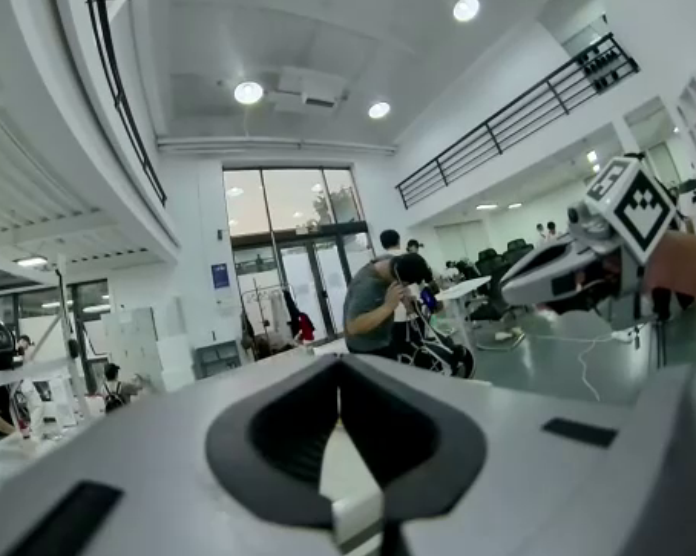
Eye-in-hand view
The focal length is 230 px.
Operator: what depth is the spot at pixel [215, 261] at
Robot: Somewhere near 4013 millimetres.
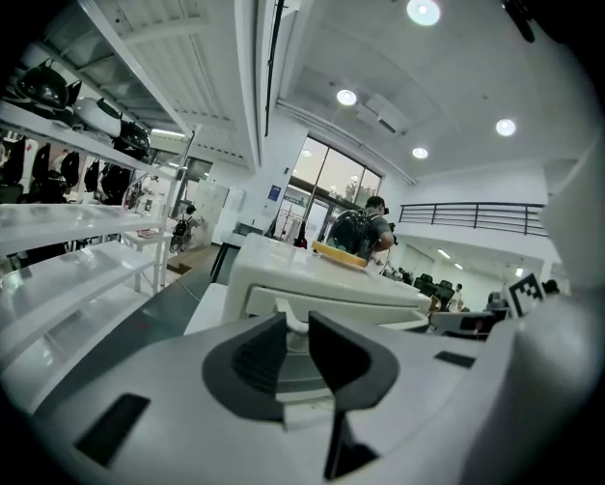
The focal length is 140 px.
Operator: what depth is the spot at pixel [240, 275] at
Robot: Somewhere near 137 millimetres.
